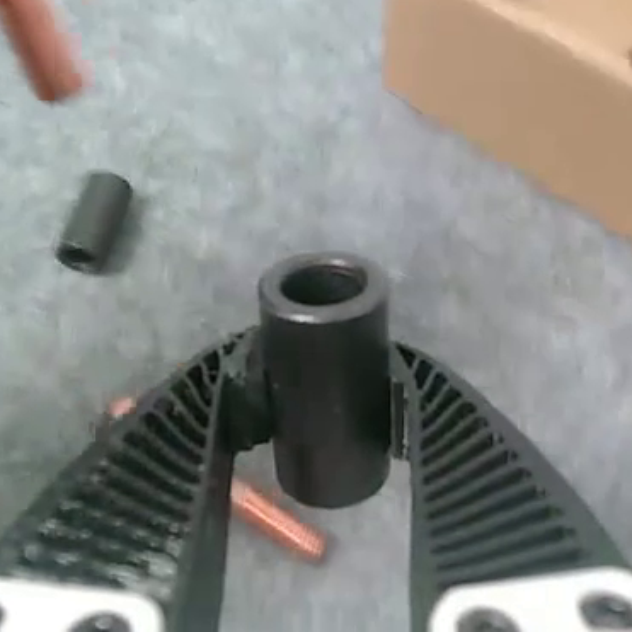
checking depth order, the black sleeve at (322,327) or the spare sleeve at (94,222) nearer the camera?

The black sleeve

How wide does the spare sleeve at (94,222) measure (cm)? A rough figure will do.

2 centimeters

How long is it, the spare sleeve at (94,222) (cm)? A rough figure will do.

4 centimeters

